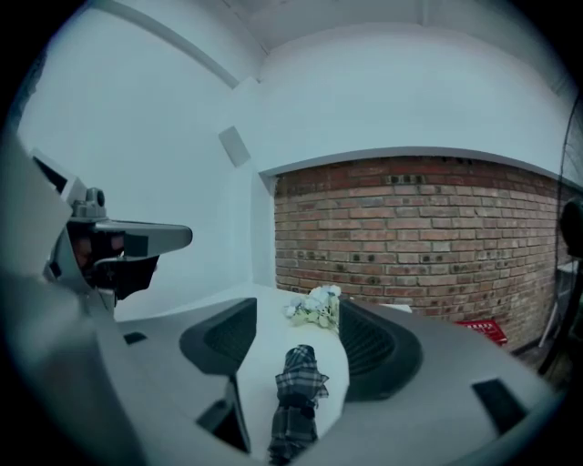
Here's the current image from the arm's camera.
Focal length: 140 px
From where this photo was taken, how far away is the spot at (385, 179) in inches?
Roughly 24.8 inches.
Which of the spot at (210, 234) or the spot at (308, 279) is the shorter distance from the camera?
The spot at (210, 234).
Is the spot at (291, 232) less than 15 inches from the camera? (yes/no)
No.
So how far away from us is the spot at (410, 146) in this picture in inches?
Roughly 17.9 inches.
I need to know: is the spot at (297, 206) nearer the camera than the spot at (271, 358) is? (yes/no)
No.
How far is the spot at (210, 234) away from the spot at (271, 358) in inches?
Roughly 25.3 inches.
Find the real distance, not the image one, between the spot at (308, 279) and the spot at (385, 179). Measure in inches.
Roughly 28.2 inches.
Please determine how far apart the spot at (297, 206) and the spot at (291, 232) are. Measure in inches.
Roughly 6.7 inches.
